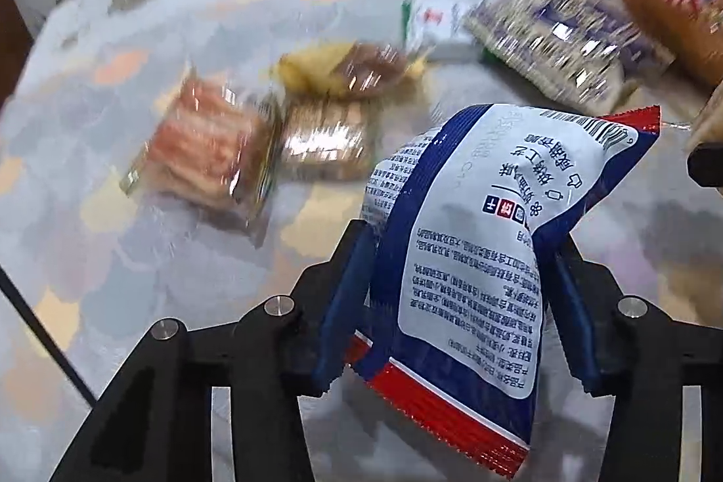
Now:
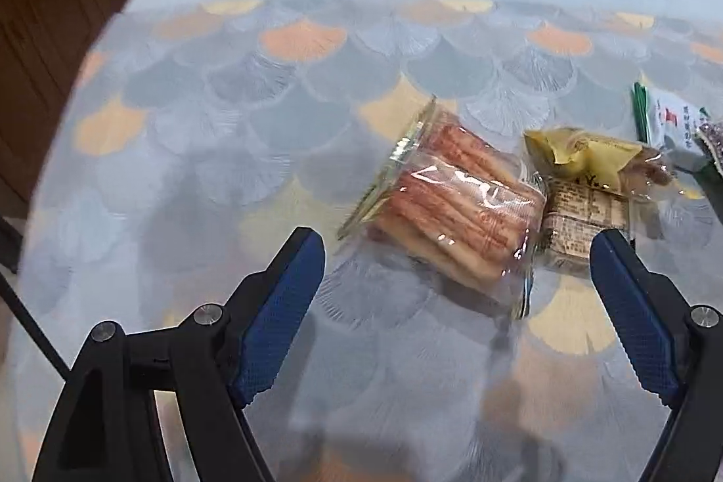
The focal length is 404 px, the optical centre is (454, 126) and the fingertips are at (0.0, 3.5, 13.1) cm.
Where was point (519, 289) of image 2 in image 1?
[255, 201]
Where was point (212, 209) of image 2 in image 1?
[62, 208]
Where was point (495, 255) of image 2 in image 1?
[216, 171]
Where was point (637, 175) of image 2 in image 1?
[364, 73]
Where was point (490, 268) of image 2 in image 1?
[213, 183]
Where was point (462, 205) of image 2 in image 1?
[191, 138]
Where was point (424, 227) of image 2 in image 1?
[166, 163]
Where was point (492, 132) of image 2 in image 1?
[254, 85]
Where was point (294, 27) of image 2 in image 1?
[116, 60]
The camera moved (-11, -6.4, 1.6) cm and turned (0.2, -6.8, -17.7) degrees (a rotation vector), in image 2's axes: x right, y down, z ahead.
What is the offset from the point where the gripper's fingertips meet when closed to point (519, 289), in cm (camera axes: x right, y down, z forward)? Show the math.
In image 1: (255, 201)
Lens distortion: too large to triangulate
Depth by eye ≈ 16.7 cm
Right of the camera ≈ 2.9 cm
Down from the camera ≈ 7.2 cm
Offset = (right, down, depth) − fingertips = (2.9, 7.2, 16.7) − (0.0, 3.5, 13.1) = (2.9, 3.7, 3.6) cm
Would the fingertips close on that exact spot? no
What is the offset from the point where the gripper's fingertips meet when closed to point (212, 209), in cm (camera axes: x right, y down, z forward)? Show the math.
In image 1: (62, 208)
Lens distortion: too large to triangulate
Depth by eye ≈ 17.2 cm
Right of the camera ≈ -12.0 cm
Down from the camera ≈ 4.1 cm
Offset = (right, down, depth) − fingertips = (-12.0, 4.1, 17.2) − (0.0, 3.5, 13.1) = (-12.0, 0.6, 4.1) cm
Would the fingertips close on that exact spot? no
